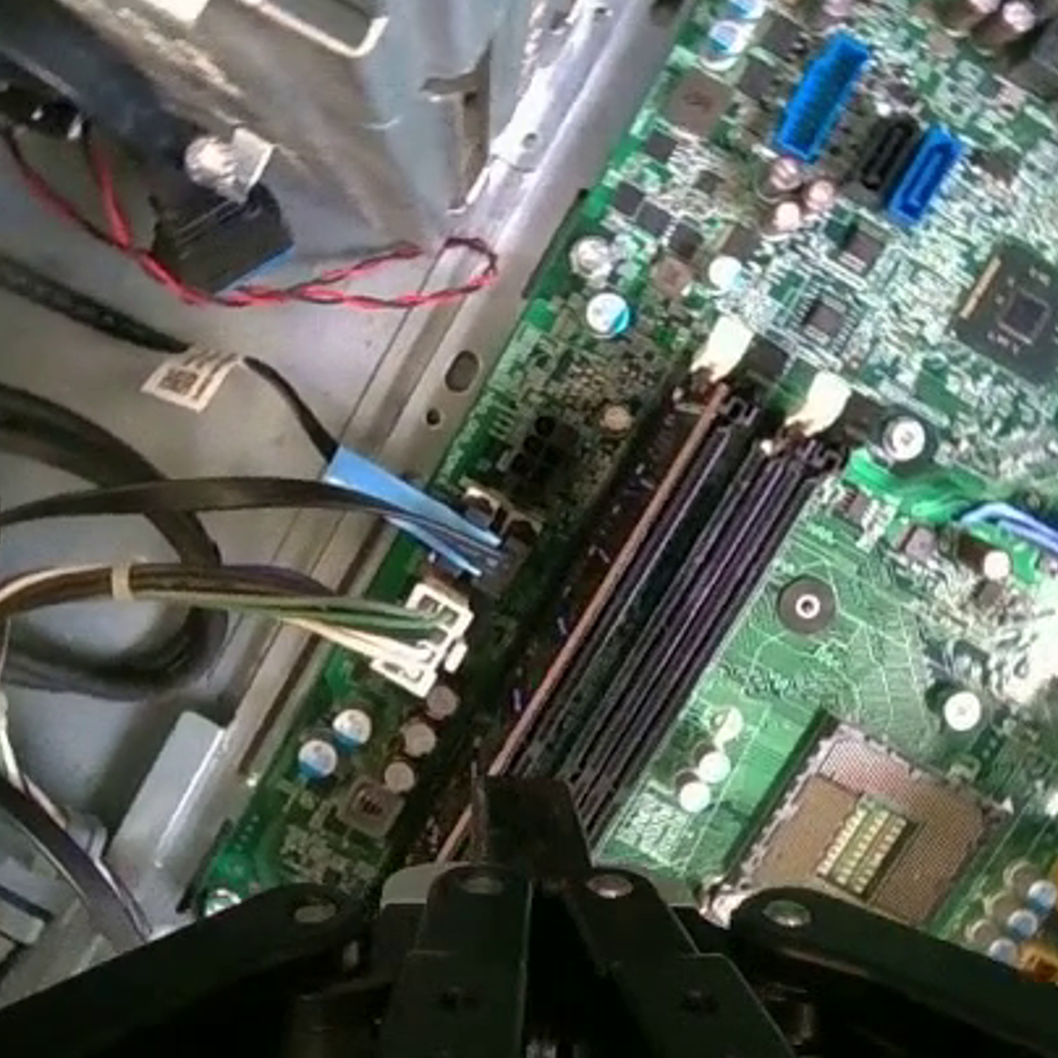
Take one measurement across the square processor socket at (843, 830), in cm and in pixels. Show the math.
Physical span ≈ 4.2 cm
Endpoints: (784, 798), (953, 889)
Apparent span = √((953 − 784)² + (889 − 798)²) = 192 px
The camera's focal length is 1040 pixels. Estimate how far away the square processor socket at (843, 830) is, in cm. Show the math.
Depth = focal length × physical span / apparent span = 1040 × 4.2 / 192 = 22.8 cm
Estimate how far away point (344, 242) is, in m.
0.216
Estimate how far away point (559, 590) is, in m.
0.207
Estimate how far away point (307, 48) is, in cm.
8.0
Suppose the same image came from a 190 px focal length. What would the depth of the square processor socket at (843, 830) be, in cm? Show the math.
Depth = focal length × physical span / apparent span = 190 × 4.2 / 192 = 4.2 cm
